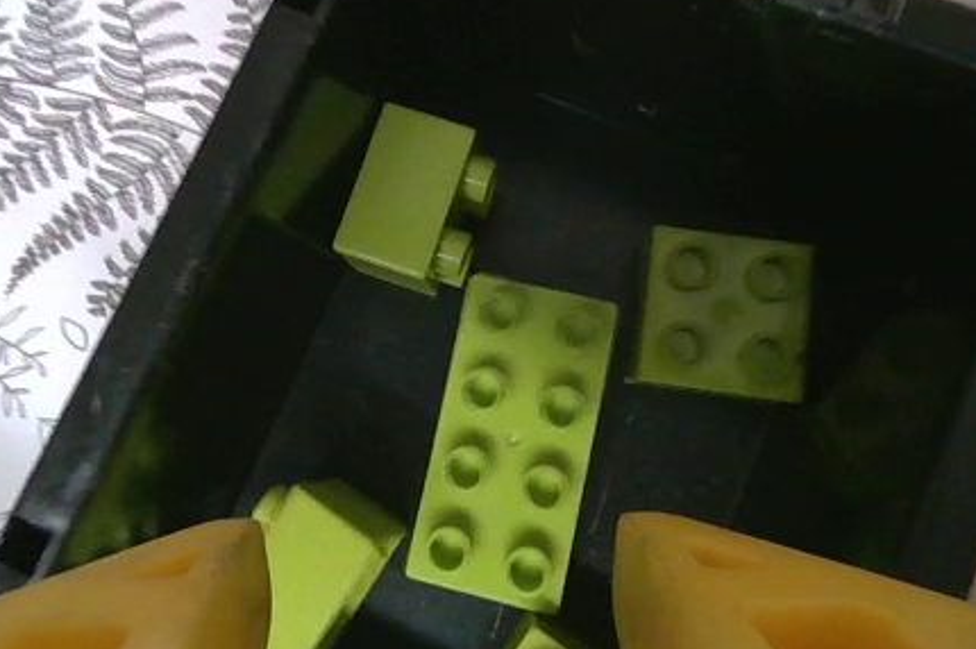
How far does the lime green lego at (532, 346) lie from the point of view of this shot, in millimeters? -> 175 millimeters.
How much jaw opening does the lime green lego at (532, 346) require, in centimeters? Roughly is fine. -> 3 centimeters.
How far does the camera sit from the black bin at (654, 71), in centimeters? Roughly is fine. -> 17 centimeters.
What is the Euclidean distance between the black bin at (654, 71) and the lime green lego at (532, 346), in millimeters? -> 58 millimeters.
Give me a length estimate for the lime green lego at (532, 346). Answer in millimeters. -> 61 millimeters.
